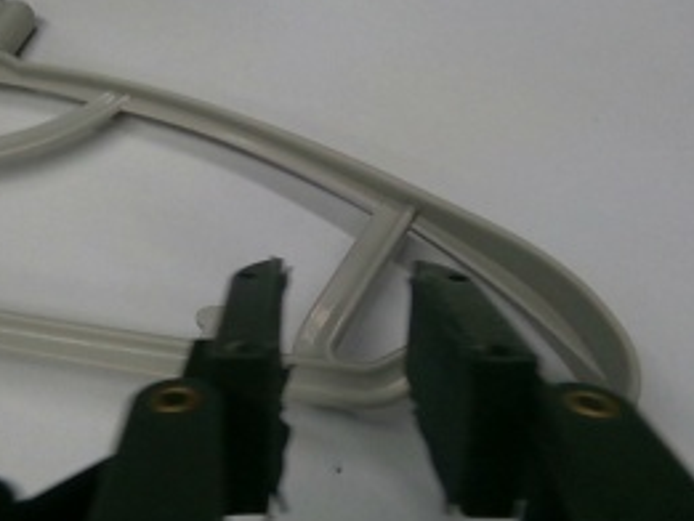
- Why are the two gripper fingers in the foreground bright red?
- The two gripper fingers are not bright red; they are black or very dark in colour.
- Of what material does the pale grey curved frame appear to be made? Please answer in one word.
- Plastic
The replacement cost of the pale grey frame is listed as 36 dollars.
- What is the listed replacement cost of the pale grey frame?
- The listed replacement cost of the pale grey frame is 36 dollars.
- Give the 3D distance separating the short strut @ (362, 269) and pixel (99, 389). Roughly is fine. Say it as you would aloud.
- seventy-six millimetres
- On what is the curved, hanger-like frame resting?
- The curved, hanger-like frame is resting on a plain white surface.
